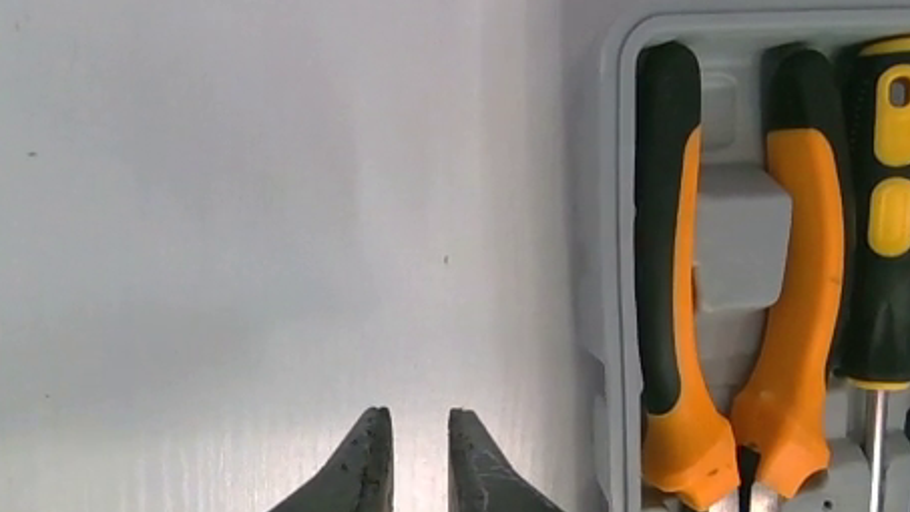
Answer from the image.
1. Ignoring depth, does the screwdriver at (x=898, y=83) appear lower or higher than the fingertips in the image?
Higher.
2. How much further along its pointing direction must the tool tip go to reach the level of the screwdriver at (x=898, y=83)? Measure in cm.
Approx. 7.9 centimetres.
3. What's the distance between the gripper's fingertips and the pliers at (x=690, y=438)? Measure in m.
Approx. 0.071 metres.
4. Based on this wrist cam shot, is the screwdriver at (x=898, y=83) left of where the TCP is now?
No.
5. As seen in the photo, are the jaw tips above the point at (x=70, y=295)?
No.
